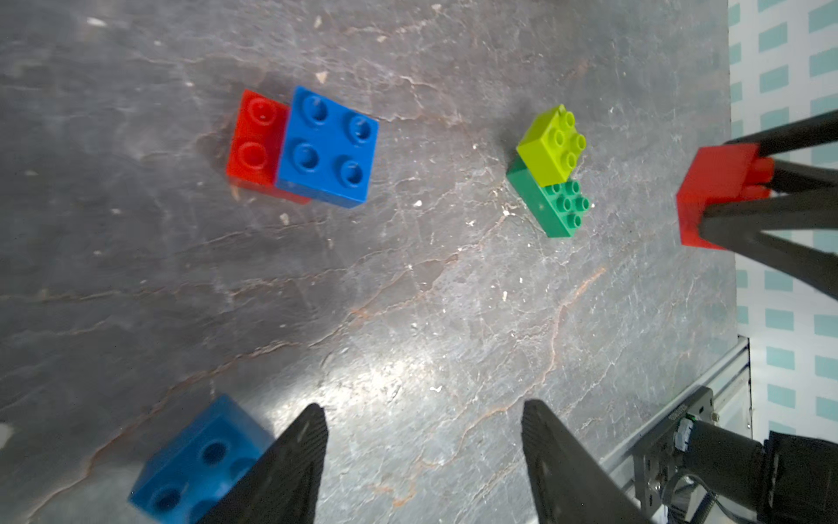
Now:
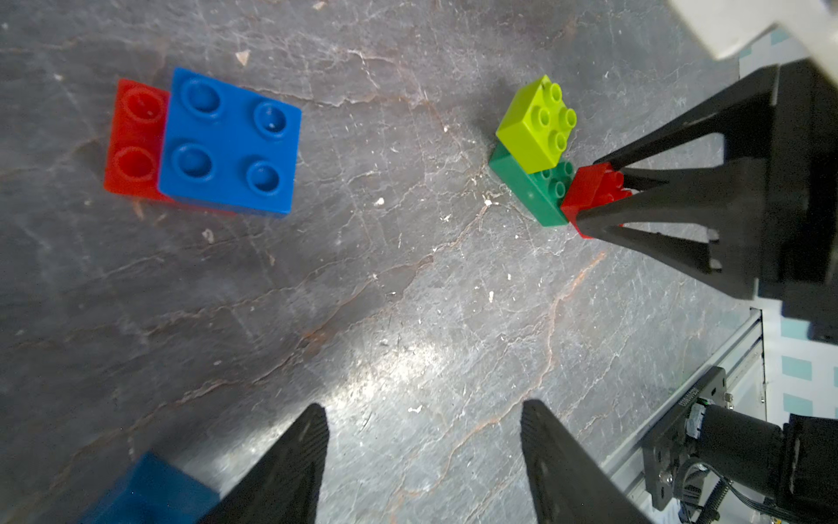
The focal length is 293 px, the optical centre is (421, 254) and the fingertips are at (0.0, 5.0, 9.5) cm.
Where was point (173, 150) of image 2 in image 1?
[293, 147]
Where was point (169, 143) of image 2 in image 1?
[290, 141]
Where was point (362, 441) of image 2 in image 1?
[390, 410]
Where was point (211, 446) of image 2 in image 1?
[273, 396]
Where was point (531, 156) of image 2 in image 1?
[545, 171]
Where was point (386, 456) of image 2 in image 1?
[410, 427]
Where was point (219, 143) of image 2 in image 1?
[324, 144]
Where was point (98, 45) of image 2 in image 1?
[219, 61]
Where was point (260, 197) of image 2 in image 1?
[348, 188]
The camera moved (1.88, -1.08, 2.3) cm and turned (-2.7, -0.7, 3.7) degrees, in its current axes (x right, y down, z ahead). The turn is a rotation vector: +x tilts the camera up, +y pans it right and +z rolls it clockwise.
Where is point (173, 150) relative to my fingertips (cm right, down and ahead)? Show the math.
In image 1: (293, 147)
Lens distortion: small
Without the rotation = (293, 147) rotated by (2.7, 0.7, -3.7) degrees = (288, 140)
Shift in x = 288 − 173 = 115 px
Pixels from centre = 288 − 421 = -133 px
Depth = (focal length × move right − pixels from centre × move ahead) / shift = (293 × 1.88 − (-133) × 2.3) / 115 = (550.84 − (-305.9)) / 115 = 856.74 / 115 = 7.4 cm
Right of the camera ≈ -6.4 cm
Down from the camera ≈ -2.5 cm
From the fingertips = (right, down, depth) − fingertips = (-6.4, -2.5, 7.4) − (0.0, 5.0, 9.5) = (-6.4, -7.5, -2.1) cm
Is that point where the fingertips would close? no
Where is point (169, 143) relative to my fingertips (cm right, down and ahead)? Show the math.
In image 1: (290, 141)
Lens distortion: small
Without the rotation = (290, 141) rotated by (2.7, 0.7, -3.7) degrees = (284, 134)
Shift in x = 284 − 169 = 115 px
Pixels from centre = 284 − 421 = -137 px
Depth = (focal length × move right − pixels from centre × move ahead) / shift = (293 × 1.88 − (-137) × 2.3) / 115 = (550.84 − (-315.1)) / 115 = 865.94 / 115 = 7.5 cm
Right of the camera ≈ -6.5 cm
Down from the camera ≈ -2.7 cm
From the fingertips = (right, down, depth) − fingertips = (-6.5, -2.7, 7.5) − (0.0, 5.0, 9.5) = (-6.5, -7.7, -2.0) cm
Is that point where the fingertips would close? no
